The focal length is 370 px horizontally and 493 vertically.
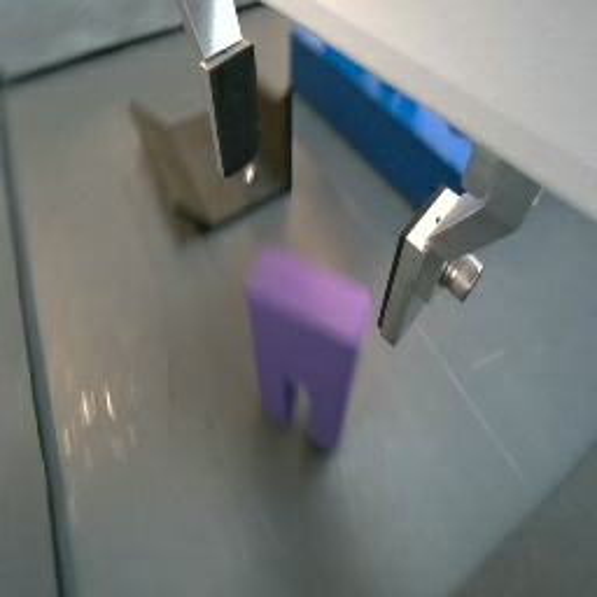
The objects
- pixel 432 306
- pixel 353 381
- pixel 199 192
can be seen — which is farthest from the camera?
pixel 199 192

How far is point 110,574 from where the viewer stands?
197mm

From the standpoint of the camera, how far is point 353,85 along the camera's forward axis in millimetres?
329

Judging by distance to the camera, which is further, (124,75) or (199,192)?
(124,75)

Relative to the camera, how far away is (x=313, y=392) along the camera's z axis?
18.8 cm

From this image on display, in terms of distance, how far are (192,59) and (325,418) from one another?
0.378 metres

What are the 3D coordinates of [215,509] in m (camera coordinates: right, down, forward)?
(-0.045, 0.093, 0.212)

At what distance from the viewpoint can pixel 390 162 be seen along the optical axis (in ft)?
1.067

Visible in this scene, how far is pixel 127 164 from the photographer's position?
0.349 m

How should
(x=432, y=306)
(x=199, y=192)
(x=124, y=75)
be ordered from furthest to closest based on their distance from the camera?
(x=124, y=75), (x=199, y=192), (x=432, y=306)

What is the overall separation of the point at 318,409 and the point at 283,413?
0.118ft

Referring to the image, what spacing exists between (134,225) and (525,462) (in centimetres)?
32.1

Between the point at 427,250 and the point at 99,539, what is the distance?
0.694 feet

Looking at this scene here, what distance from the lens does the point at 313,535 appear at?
0.676 feet

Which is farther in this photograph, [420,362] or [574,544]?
[420,362]

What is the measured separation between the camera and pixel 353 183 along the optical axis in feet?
1.103

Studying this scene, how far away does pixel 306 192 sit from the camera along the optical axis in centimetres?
33.1

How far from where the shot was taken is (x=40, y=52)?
0.416 metres

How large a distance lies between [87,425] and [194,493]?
0.081 metres

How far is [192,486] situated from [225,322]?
0.089 meters

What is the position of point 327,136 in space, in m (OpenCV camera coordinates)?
(0.036, -0.123, 0.368)

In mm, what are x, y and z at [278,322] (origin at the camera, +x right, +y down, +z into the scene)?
(-6, 8, 162)

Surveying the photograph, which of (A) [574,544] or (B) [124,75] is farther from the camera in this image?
(B) [124,75]
